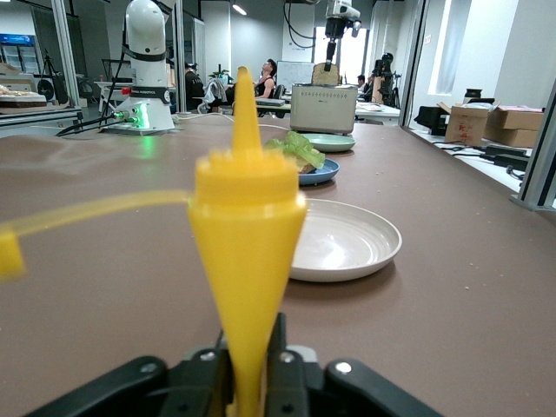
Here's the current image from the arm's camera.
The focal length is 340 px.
Q1. Is the bottle at (248,206) higher or lower than the gripper's aim point in the wrist camera, and by what distance?
A1. up by 67 millimetres

Q2. depth from camera for the bottle at (248,206)
A2. 108 millimetres

